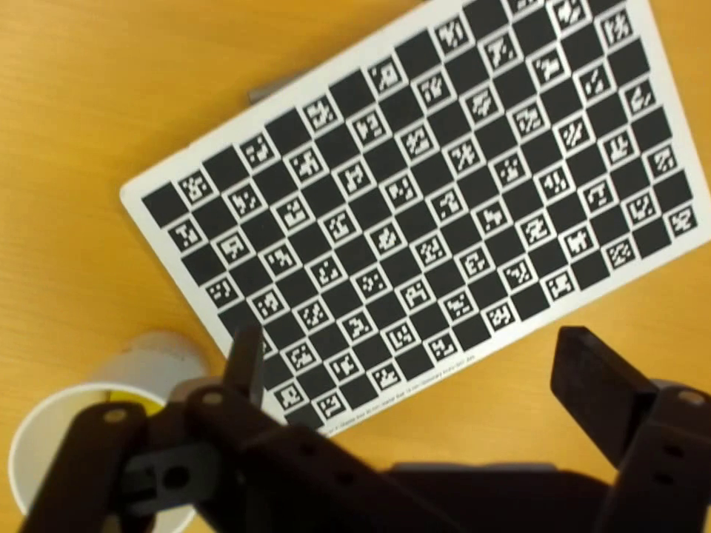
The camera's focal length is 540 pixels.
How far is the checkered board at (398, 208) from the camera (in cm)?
30.6
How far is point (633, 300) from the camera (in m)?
0.34
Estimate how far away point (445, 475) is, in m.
0.09
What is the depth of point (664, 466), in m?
0.09
